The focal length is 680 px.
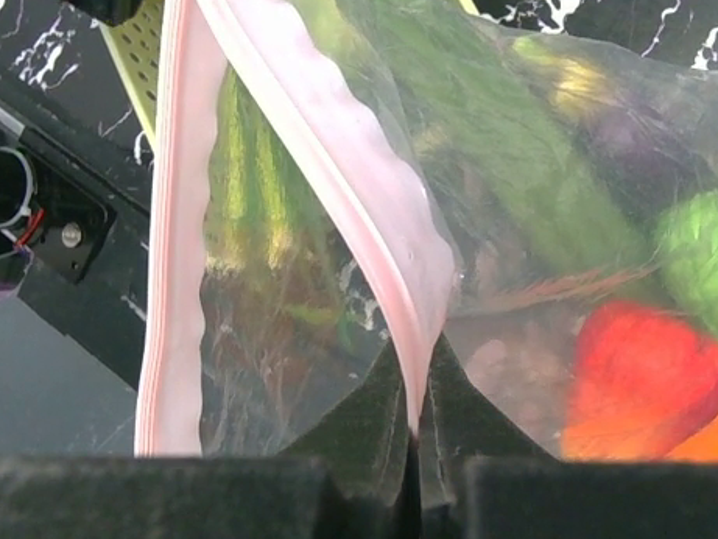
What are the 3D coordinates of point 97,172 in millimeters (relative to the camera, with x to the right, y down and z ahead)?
(-207, -79, 560)

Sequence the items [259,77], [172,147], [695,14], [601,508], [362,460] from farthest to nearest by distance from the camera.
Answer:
[695,14] > [172,147] > [259,77] > [362,460] > [601,508]

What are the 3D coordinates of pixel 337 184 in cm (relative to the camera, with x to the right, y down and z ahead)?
(-0.3, -1.3, 10.4)

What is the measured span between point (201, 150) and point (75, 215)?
0.47 meters

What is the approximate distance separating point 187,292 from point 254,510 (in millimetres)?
114

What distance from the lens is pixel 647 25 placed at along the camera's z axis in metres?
0.38

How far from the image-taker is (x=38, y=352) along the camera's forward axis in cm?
58.7

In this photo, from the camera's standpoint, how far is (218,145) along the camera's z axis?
135mm

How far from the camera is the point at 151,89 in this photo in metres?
0.44

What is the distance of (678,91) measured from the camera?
0.36m

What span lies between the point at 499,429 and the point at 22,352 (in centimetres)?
58.8

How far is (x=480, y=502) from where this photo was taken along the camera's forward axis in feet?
0.12

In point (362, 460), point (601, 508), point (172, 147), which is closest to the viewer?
point (601, 508)

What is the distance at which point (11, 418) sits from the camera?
1.970 feet

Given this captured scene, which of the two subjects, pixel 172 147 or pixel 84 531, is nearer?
pixel 84 531

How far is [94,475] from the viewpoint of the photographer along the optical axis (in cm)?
3.6

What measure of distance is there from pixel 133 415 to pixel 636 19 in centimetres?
45.5

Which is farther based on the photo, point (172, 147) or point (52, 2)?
point (52, 2)

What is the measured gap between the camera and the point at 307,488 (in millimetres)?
35

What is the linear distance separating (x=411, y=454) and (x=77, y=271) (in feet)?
1.74

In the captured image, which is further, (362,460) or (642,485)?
(362,460)

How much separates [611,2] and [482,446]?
375mm

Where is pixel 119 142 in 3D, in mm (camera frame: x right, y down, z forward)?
(-187, -101, 550)
